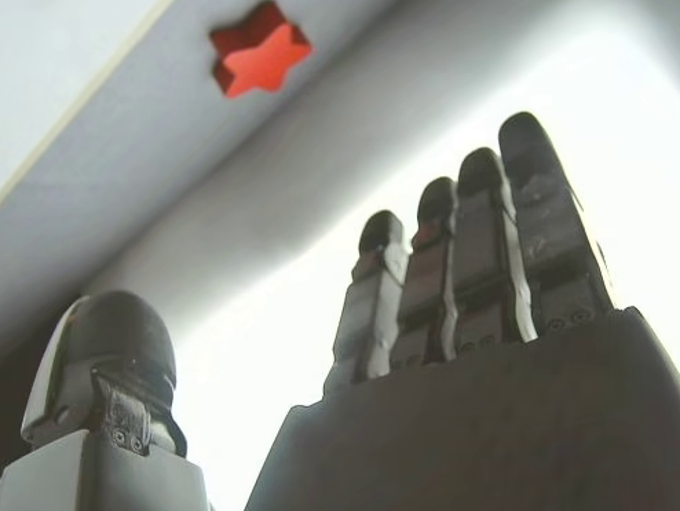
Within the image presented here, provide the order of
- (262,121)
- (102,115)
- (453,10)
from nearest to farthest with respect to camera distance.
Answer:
(102,115)
(453,10)
(262,121)

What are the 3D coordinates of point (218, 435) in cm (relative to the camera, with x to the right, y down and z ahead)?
(-13.1, 19.5, 48.9)

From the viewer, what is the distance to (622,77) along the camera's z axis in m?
0.314

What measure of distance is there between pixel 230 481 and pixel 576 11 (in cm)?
53.7

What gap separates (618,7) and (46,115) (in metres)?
0.360

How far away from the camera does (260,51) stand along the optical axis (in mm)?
283

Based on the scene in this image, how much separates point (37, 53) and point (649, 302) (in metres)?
0.402

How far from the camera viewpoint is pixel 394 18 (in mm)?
357

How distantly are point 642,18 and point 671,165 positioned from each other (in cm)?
10.4

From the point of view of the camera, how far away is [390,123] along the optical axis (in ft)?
1.216

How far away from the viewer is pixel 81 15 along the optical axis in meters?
0.208

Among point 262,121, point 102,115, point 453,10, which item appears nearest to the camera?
point 102,115

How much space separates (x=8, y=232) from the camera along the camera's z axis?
333mm

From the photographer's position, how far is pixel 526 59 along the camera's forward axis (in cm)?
33.2

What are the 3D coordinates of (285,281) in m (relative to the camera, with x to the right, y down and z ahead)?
(-0.050, 0.025, 0.430)

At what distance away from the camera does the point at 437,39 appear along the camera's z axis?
1.145 ft

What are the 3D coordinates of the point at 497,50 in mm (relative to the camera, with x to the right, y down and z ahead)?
(116, -151, 337)

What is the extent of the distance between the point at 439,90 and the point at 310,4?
11.3 cm

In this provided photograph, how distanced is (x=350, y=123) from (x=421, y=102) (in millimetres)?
60

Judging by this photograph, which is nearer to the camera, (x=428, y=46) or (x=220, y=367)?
(x=428, y=46)

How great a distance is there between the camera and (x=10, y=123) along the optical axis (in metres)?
0.240

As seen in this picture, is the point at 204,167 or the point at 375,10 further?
the point at 204,167

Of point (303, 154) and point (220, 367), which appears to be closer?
point (303, 154)
